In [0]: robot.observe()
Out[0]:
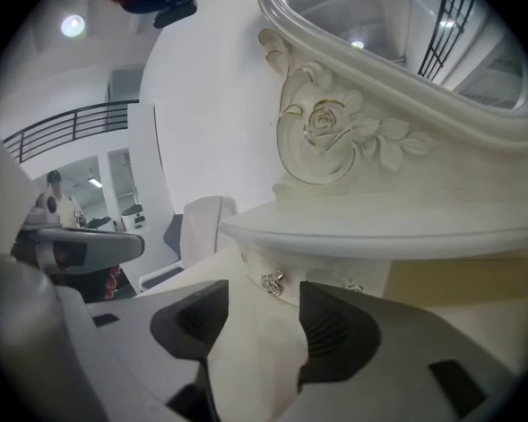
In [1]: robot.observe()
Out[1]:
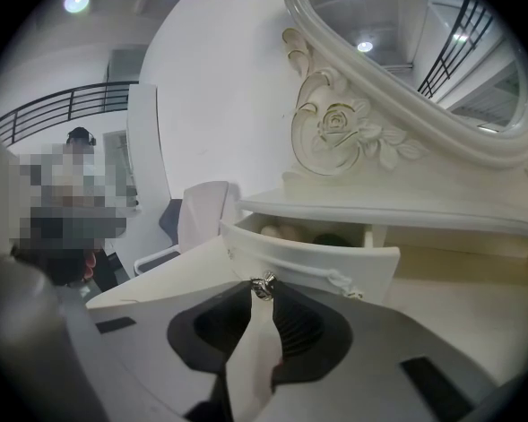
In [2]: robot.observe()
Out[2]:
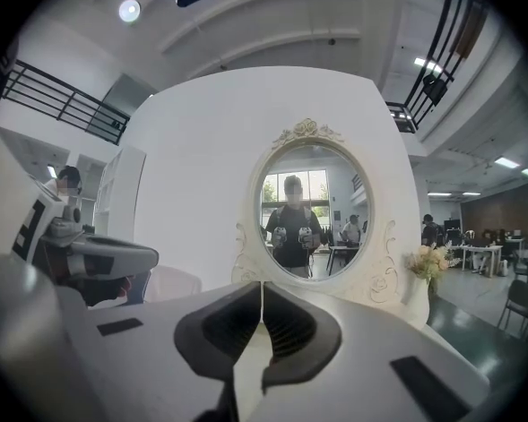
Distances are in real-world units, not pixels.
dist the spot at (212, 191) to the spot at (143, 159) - 1071 mm
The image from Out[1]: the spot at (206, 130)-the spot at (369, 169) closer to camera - the spot at (369, 169)
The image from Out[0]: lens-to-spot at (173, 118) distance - 596 mm
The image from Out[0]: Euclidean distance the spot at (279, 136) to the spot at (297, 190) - 92 mm
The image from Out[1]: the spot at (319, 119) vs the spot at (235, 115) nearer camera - the spot at (319, 119)
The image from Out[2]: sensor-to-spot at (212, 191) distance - 690 mm
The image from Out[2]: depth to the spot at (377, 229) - 391 mm
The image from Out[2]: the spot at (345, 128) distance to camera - 488 mm
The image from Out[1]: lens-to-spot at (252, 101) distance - 307 mm
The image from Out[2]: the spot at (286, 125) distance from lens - 578 mm
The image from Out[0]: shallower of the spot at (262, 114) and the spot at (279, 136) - the spot at (279, 136)
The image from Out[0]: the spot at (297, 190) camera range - 213 mm
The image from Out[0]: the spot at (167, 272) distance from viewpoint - 614 mm
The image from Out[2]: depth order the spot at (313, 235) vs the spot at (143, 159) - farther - the spot at (143, 159)
